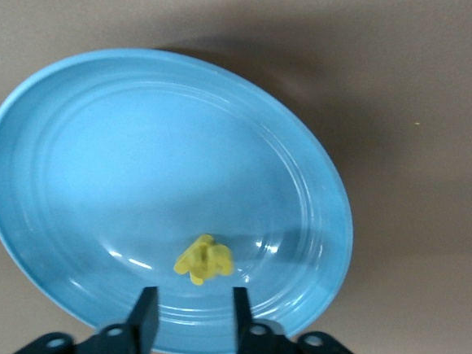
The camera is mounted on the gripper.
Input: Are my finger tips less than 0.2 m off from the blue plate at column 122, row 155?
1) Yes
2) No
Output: 1) Yes
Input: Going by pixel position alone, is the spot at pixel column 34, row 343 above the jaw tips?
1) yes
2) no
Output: 2) no
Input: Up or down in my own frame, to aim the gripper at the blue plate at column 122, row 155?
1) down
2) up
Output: 2) up
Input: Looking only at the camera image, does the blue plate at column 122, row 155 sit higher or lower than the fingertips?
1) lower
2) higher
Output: 2) higher
